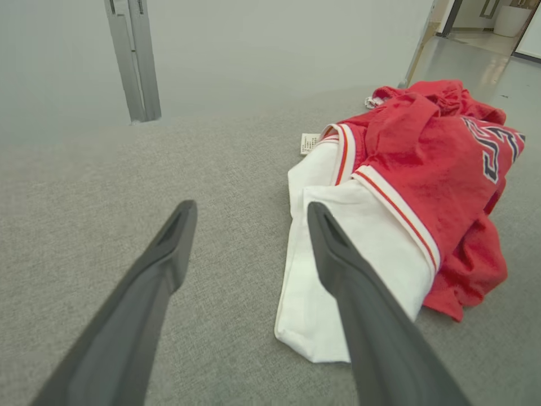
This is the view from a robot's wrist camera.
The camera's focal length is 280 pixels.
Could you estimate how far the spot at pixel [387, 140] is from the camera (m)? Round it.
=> Approx. 0.23 metres.
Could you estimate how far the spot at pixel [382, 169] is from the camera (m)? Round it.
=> Approx. 0.23 metres.
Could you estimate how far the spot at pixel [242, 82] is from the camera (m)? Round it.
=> Approx. 0.74 metres.
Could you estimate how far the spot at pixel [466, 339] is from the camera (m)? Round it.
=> Approx. 0.20 metres.
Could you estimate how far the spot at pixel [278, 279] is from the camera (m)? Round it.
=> Approx. 0.20 metres.
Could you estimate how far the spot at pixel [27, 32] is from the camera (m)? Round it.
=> Approx. 0.43 metres.
